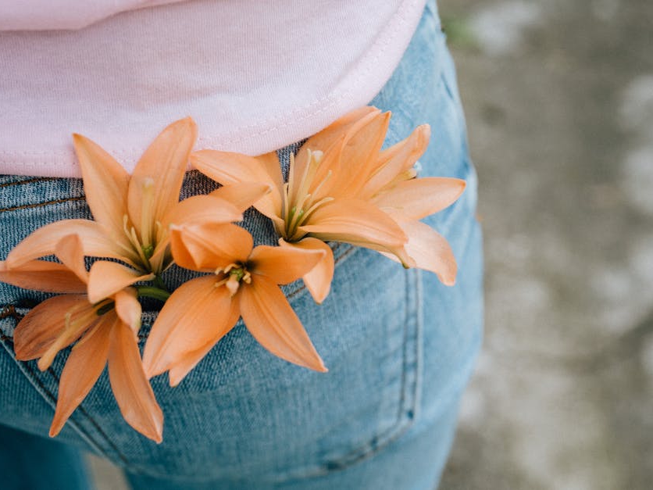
the lily petal @ column 63, row 229 distance from viewpoint (centimeters): 36.0
estimated depth of the bouquet of lilies (centimeters): 36.3
the orange lily flower @ column 350, row 195 camera depth (centimeters): 39.6
